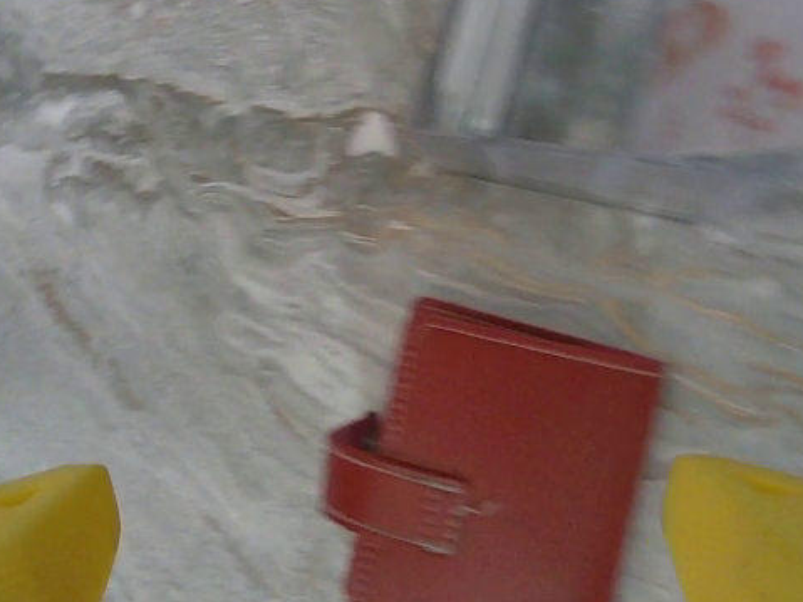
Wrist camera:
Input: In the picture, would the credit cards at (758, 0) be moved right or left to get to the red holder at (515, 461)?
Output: Left
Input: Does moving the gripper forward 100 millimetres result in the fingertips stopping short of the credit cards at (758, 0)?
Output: No
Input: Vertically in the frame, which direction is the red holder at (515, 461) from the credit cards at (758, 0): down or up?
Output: Down
